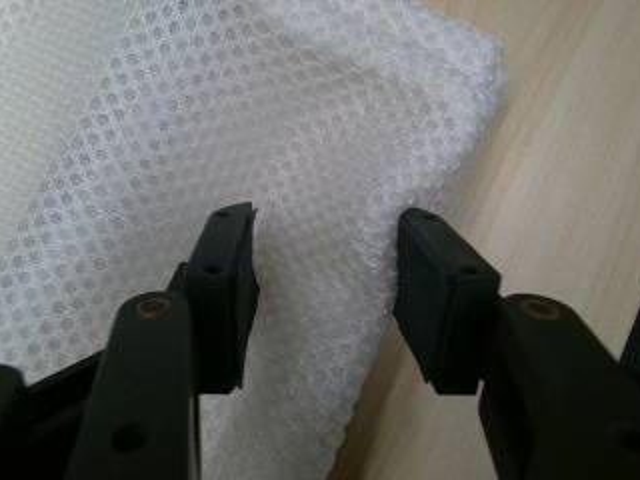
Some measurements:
Question: Find the depth of pixel [395, 47]. Measure in millimetres.
Answer: About 108 millimetres.

Question: Find the depth of pixel [155, 313]. Measure in millimetres.
Answer: About 68 millimetres.

Question: Find the depth of pixel [87, 61]. Measure in millimetres.
Answer: About 122 millimetres.

